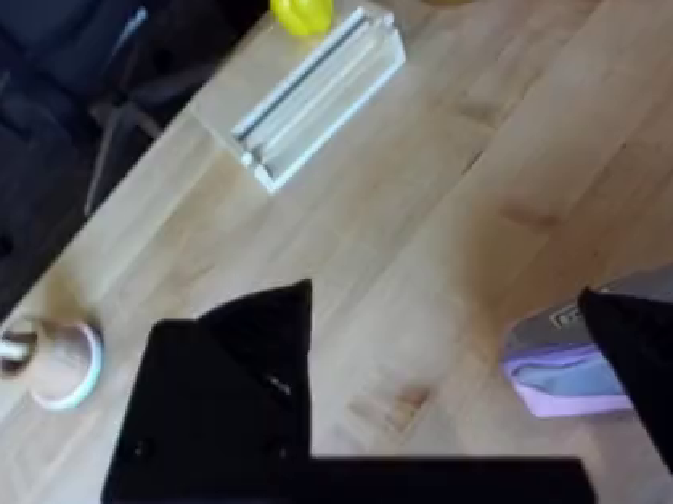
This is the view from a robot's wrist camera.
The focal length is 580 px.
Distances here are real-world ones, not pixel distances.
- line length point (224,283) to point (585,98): 352 mm
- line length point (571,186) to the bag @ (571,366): 159 mm
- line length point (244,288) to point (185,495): 434 mm
